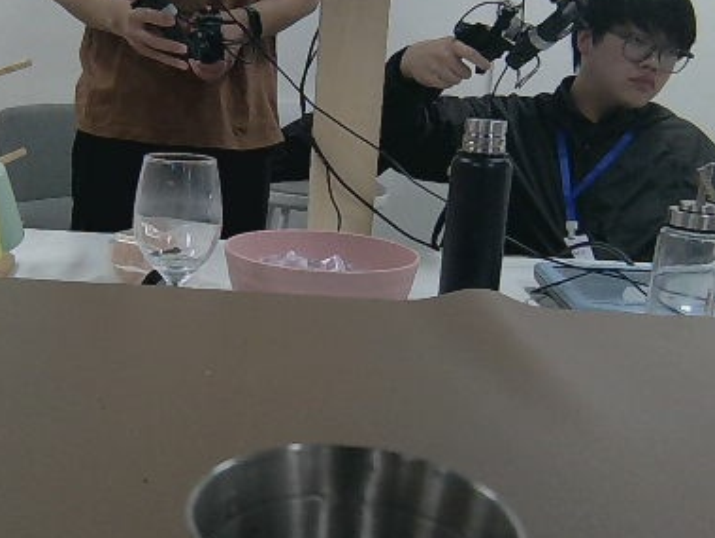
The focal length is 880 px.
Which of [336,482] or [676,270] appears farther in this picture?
[676,270]

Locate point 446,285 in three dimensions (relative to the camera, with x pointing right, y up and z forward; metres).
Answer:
(0.105, -0.020, 1.066)

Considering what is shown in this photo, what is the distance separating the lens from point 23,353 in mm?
500

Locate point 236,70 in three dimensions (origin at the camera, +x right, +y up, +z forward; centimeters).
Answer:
(-21.0, 34.5, 150.8)

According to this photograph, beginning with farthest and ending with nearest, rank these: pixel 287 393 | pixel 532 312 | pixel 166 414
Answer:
pixel 532 312 → pixel 287 393 → pixel 166 414

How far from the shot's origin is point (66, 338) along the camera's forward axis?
0.53 m

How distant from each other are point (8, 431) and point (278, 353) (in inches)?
7.21

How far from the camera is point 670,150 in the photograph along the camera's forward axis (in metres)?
1.66

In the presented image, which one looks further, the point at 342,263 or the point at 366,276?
the point at 342,263

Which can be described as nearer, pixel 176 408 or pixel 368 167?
pixel 176 408

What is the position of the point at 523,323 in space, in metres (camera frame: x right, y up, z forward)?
(0.118, -0.039, 0.645)

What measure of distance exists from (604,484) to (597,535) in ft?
0.16

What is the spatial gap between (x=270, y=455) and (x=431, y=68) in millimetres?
1300

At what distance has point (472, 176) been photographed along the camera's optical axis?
1019 mm

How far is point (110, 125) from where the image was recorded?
1496 millimetres

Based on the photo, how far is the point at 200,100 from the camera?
4.925 ft

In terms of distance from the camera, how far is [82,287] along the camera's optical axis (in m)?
0.64

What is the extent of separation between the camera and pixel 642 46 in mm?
1502

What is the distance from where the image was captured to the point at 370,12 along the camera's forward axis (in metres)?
1.21

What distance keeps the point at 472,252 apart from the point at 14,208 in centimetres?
51.3

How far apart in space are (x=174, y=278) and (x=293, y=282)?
0.11m

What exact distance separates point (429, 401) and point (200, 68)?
1.06 meters

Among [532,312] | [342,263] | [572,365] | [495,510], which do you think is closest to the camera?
[495,510]
